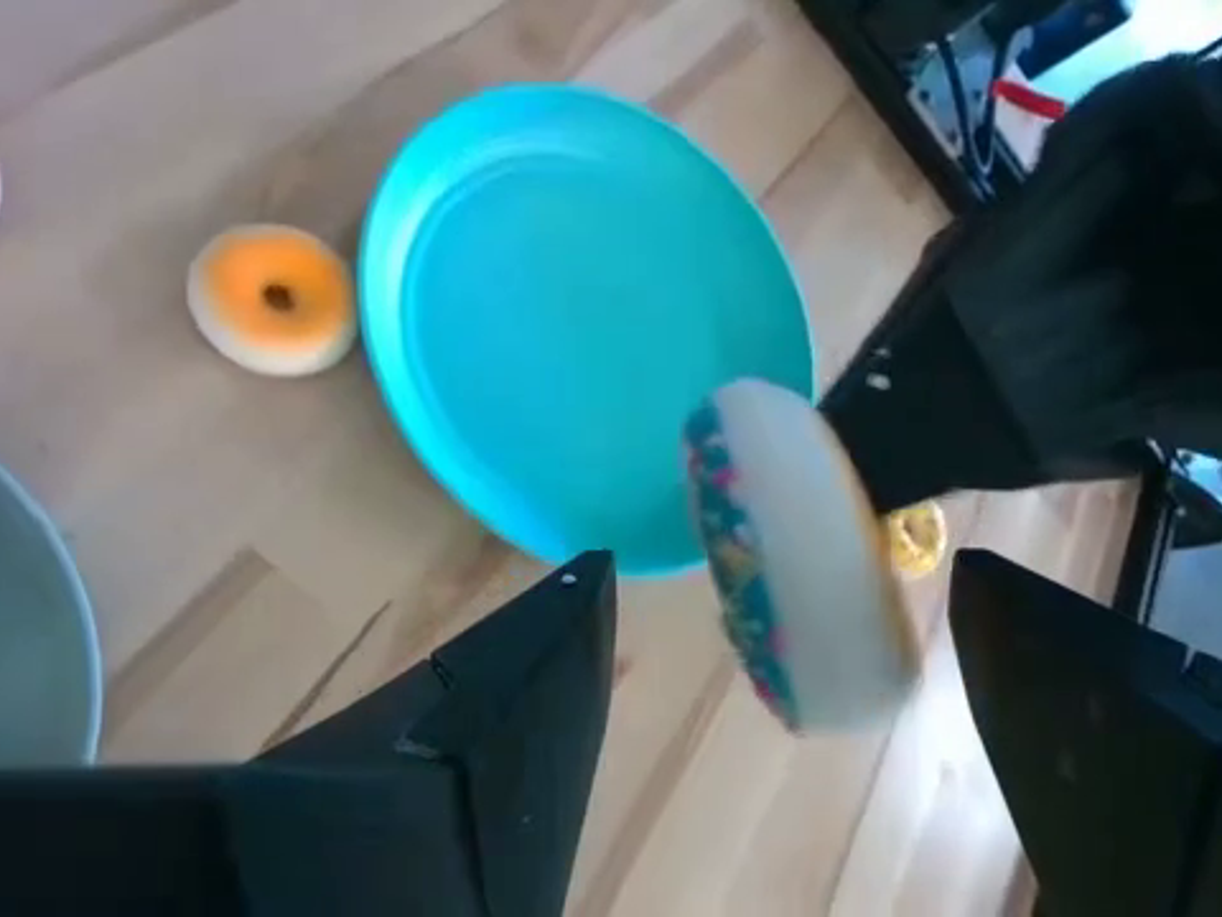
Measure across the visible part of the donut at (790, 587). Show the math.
Actual span ≈ 2.1 cm
Edge pixels: (712, 580), (883, 530)
Apparent span = √((883 - 712)² + (580 - 530)²) = 178 px
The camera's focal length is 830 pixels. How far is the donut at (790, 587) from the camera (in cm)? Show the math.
Distance = focal length × actual span / apparent span = 830 × 2.1 / 178 = 9.8 cm
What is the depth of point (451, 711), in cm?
6.4
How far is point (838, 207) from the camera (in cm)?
46.1
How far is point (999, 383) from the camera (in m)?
0.115
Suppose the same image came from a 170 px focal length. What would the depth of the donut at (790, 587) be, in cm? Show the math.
Distance = focal length × actual span / apparent span = 170 × 2.1 / 178 = 2.0 cm
